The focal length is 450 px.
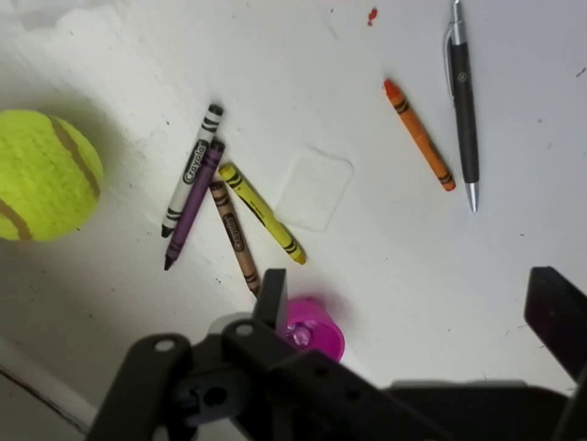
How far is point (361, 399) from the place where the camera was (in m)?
0.082

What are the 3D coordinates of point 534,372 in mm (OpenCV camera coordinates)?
(224, 141, 402)

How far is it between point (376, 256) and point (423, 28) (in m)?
0.151

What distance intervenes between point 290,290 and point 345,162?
101 millimetres

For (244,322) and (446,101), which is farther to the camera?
(446,101)

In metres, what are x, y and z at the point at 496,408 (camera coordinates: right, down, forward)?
(0.040, 0.037, 0.086)

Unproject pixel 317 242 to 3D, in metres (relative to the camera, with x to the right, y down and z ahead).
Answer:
(0.017, 0.015, 0.306)

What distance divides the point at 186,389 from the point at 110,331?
23.2 cm

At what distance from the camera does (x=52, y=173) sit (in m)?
0.211

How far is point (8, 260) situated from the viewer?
0.283m

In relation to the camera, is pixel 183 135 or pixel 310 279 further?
pixel 310 279

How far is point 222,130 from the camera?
0.263m

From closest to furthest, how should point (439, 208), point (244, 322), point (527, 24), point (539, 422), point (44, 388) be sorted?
point (539, 422), point (244, 322), point (527, 24), point (439, 208), point (44, 388)

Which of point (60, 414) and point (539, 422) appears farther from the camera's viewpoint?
point (60, 414)

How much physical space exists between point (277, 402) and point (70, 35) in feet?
0.719

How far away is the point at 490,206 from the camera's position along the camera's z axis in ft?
1.027

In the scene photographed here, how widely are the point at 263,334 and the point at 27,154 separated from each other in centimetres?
15.4

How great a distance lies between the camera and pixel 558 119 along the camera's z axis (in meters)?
0.289

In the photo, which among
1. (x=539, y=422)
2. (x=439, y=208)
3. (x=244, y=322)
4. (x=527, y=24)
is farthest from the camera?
(x=439, y=208)

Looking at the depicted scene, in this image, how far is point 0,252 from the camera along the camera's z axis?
280 millimetres

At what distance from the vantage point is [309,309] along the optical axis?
305 mm

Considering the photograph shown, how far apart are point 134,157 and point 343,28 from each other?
13.9 centimetres

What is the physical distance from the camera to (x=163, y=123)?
0.845 feet
